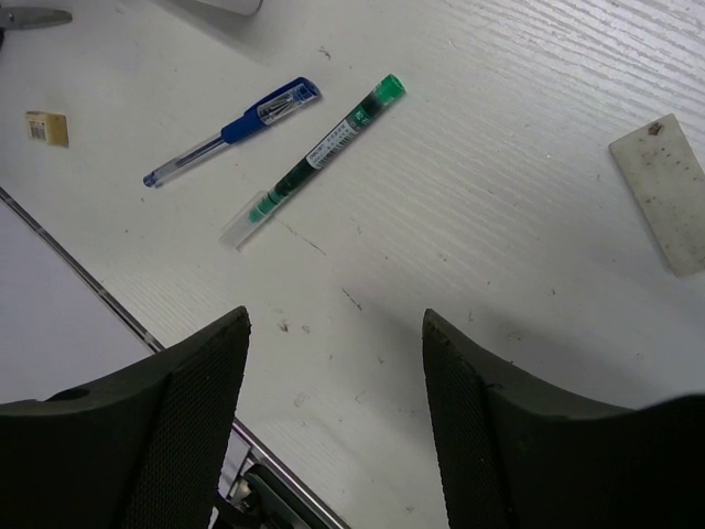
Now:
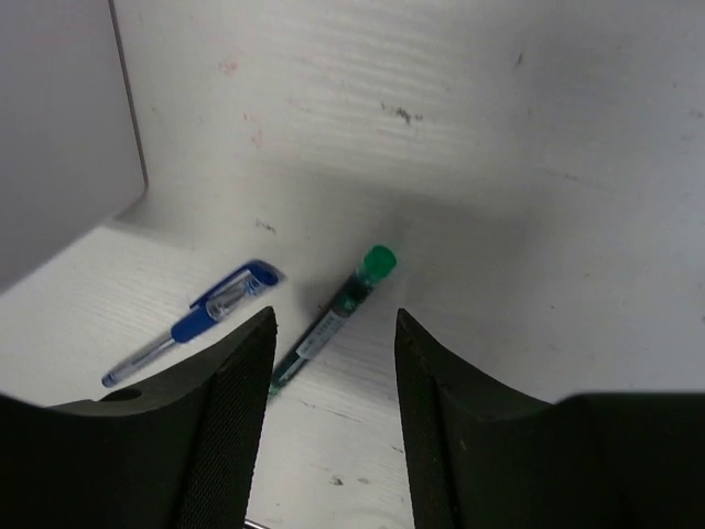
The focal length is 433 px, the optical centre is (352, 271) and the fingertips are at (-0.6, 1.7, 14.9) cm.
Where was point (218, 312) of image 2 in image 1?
[268, 116]
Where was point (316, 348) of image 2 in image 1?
[322, 157]
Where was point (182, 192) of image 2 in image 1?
[281, 17]
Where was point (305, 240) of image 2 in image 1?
[347, 69]
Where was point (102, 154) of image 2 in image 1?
out of view
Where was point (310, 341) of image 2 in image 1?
[320, 147]
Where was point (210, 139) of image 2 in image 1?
out of view
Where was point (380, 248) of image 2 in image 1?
[393, 77]
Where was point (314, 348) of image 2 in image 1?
[321, 155]
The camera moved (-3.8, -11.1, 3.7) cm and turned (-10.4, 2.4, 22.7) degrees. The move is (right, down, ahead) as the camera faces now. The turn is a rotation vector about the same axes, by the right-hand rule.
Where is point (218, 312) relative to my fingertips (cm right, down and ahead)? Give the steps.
Match in image 1: (268, 116)
Lens distortion: small
Corrected for the turn = (268, 116) rotated by (10.4, -2.4, -22.7) degrees = (167, 74)
Shift in y = 74 - 312 = -238 px
Pixels from centre = 74 - 271 = -197 px
Depth = (focal length × move down - pixels from centre × move ahead) / shift = (433 × (-11.1) - (-197) × 3.7) / (-238) = (-4806.3 - (-728.9)) / (-238) = -4077.4 / (-238) = 17.1 cm
Right of the camera = (x - centre x) × depth / focal length = (218 - 352) × 17.1 / 433 = -5.3 cm
Down from the camera = (y - centre y) × depth / focal length = (312 - 271) × 17.1 / 433 = 1.6 cm
From the fingertips = (right, down, depth) - fingertips = (-5.3, 1.6, 17.1) - (-0.6, 1.7, 14.9) = (-4.7, -0.1, 2.2) cm
Between the fingers? maybe
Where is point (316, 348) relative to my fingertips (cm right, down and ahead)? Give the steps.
Match in image 1: (322, 157)
Lens distortion: small
Corrected for the turn = (322, 157) rotated by (10.4, -2.4, -22.7) degrees = (241, 95)
Shift in y = 95 - 348 = -253 px
Pixels from centre = 95 - 271 = -176 px
Depth = (focal length × move down - pixels from centre × move ahead) / shift = (433 × (-11.1) - (-176) × 3.7) / (-253) = (-4806.3 - (-651.2)) / (-253) = -4155.1 / (-253) = 16.4 cm
Right of the camera = (x - centre x) × depth / focal length = (316 - 352) × 16.4 / 433 = -1.4 cm
Down from the camera = (y - centre y) × depth / focal length = (348 - 271) × 16.4 / 433 = 2.9 cm
From the fingertips = (right, down, depth) - fingertips = (-1.4, 2.9, 16.4) - (-0.6, 1.7, 14.9) = (-0.8, 1.2, 1.5) cm
Between the fingers? no
